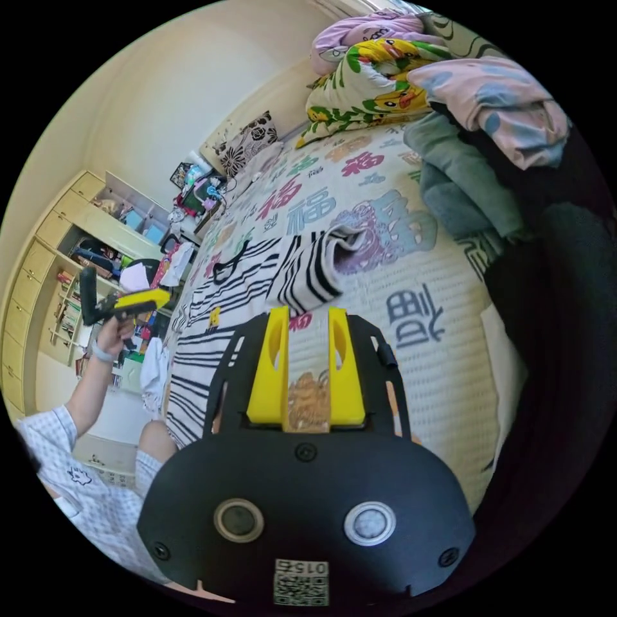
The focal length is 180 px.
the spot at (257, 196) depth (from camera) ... 78.1 cm
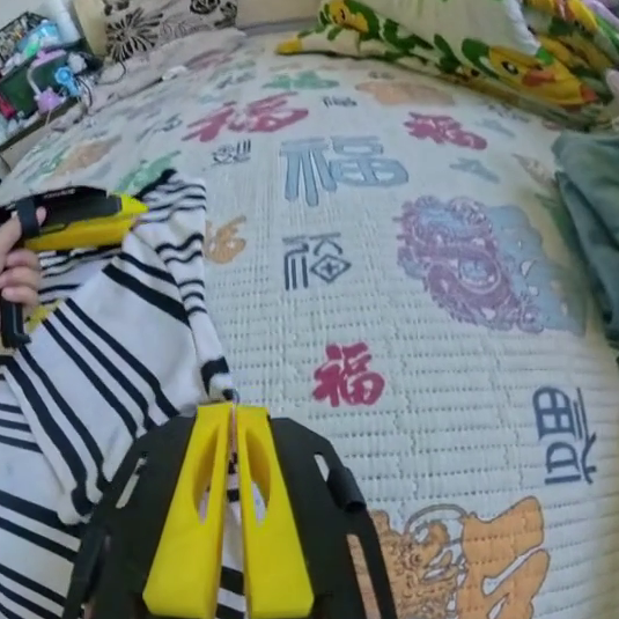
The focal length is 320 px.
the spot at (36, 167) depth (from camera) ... 71.9 cm
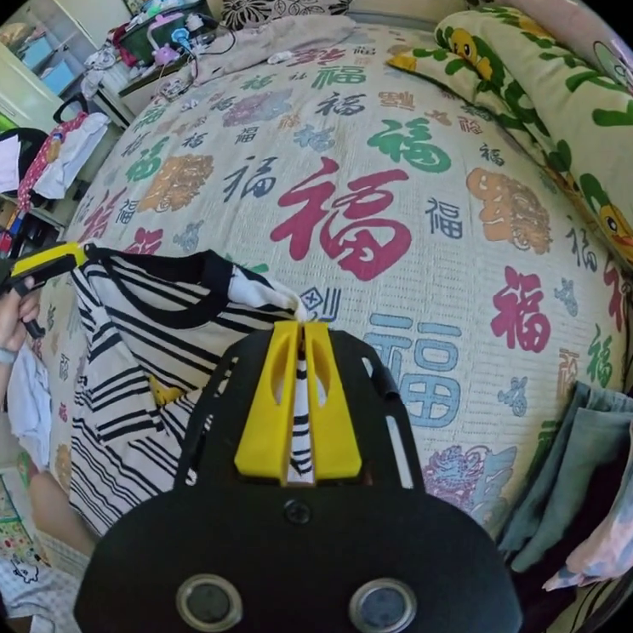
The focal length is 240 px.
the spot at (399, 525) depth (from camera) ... 4.0 cm
